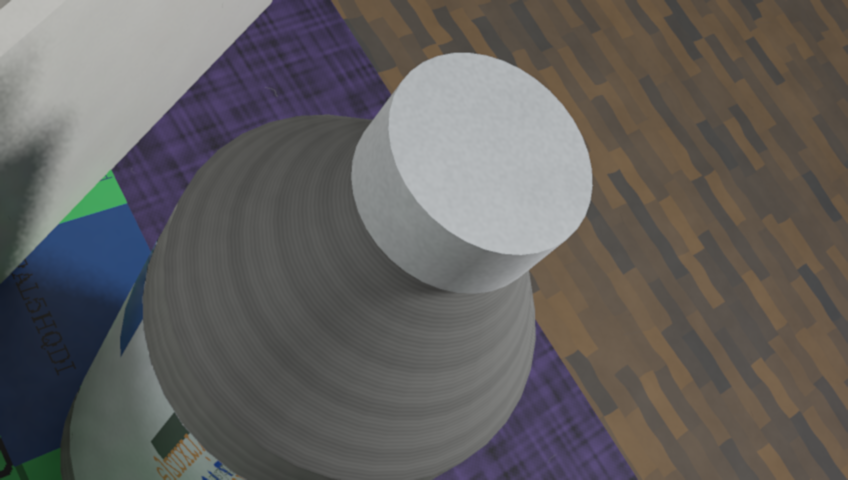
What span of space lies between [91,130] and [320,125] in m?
0.087

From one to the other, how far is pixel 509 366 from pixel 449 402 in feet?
0.046

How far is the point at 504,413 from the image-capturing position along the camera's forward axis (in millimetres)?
182

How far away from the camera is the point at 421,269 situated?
14.6 cm

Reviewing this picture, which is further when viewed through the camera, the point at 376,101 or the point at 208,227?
the point at 376,101

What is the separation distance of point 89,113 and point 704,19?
1.285 meters

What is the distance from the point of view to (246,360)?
16.2cm

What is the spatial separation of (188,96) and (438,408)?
17.5 cm

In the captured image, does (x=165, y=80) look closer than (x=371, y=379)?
No

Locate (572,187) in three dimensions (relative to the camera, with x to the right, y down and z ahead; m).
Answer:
(0.020, -0.007, 0.149)

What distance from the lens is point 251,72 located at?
32.6 centimetres

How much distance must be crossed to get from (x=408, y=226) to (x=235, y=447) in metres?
0.052

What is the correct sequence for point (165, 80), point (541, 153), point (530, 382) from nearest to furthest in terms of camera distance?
point (541, 153) < point (165, 80) < point (530, 382)

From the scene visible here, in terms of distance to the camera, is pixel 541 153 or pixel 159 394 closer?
pixel 541 153

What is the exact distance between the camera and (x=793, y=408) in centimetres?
120.1

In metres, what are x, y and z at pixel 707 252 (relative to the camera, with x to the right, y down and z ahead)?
(0.317, 0.014, 1.246)

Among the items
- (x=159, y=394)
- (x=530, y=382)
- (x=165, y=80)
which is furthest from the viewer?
(x=530, y=382)

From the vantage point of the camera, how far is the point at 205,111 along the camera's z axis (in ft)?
1.029

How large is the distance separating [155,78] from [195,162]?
0.143 feet

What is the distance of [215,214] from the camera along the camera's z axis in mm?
169

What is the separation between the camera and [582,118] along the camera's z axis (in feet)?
4.108

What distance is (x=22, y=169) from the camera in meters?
0.214

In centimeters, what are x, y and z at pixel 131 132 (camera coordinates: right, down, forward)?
(-7.5, -2.7, 28.4)
